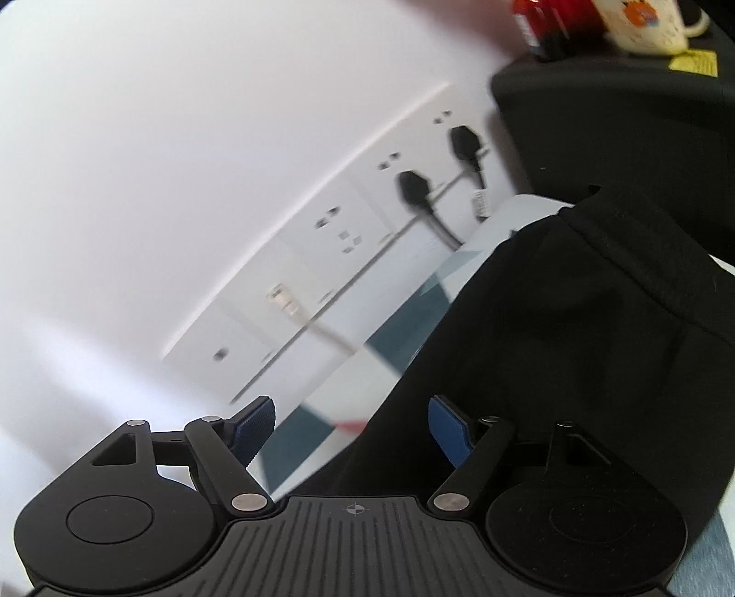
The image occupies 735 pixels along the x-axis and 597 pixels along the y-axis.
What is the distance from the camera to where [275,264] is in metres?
0.313

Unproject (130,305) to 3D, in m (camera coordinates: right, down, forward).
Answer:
(-0.205, -0.013, 0.274)

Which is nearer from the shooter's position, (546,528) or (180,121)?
(546,528)

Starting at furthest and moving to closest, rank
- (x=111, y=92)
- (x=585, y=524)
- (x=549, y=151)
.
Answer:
1. (x=549, y=151)
2. (x=111, y=92)
3. (x=585, y=524)

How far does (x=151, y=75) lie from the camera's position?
0.202 meters

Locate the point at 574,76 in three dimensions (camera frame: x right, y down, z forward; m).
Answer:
(0.197, -0.213, 0.194)

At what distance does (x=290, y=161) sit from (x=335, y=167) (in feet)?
0.142

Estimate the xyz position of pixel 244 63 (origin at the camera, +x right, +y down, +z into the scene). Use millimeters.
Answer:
(-93, -226, 230)

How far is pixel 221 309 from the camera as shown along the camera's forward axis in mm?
310

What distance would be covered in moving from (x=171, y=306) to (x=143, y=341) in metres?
0.049

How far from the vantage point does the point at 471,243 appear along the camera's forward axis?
1.222 feet

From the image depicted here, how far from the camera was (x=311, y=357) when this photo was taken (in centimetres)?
36.8

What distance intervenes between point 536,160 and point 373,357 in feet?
0.943

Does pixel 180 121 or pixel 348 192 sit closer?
pixel 180 121

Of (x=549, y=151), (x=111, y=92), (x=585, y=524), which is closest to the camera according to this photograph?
(x=585, y=524)

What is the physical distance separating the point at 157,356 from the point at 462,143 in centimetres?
39.0

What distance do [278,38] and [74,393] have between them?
0.412m

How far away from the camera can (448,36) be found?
277mm

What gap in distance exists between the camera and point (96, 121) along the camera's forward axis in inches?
7.80

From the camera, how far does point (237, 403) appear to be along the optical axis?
1.161ft

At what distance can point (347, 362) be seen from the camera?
38.3 centimetres

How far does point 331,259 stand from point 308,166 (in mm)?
94
